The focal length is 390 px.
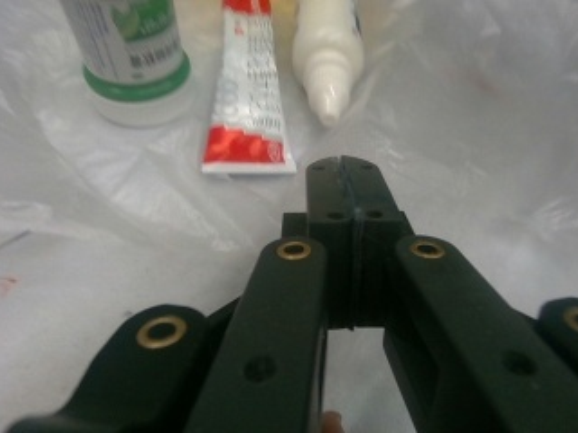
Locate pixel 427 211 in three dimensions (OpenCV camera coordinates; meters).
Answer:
(0.051, -0.002, 0.141)

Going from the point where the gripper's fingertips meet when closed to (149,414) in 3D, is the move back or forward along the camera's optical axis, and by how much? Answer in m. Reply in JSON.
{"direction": "back", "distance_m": 0.060}

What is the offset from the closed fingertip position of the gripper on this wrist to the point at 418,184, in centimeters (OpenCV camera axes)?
(3.7, -0.8, 4.1)

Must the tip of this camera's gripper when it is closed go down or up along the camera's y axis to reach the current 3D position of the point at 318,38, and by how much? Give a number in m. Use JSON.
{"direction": "up", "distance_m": 0.069}

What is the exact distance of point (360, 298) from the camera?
86mm

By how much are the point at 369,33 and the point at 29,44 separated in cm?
16.1

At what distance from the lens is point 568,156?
0.163m

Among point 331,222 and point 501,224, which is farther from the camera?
point 501,224

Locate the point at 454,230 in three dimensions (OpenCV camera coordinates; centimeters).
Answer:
(6.0, 0.5, 13.7)

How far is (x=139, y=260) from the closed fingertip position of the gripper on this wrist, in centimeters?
6.3

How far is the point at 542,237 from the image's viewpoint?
138mm

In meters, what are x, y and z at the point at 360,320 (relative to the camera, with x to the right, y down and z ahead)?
(0.016, 0.023, 0.087)

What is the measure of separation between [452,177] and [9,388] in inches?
6.08

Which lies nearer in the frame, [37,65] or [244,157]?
[244,157]

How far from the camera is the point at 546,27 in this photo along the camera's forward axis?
22.9cm

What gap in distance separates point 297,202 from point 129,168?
2.40 inches

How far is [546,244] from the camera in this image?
13.6cm

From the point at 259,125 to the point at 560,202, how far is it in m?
0.123

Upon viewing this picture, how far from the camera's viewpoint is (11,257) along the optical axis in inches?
4.82

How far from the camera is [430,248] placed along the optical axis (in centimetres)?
7.5

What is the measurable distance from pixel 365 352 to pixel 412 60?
0.153 meters

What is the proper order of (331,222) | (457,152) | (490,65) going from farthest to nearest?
(490,65)
(457,152)
(331,222)

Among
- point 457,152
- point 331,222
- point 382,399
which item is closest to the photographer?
point 331,222

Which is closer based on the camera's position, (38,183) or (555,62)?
(38,183)

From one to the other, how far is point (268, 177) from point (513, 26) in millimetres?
194

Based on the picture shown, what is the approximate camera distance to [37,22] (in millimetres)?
189

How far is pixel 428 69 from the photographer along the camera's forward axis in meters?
0.193
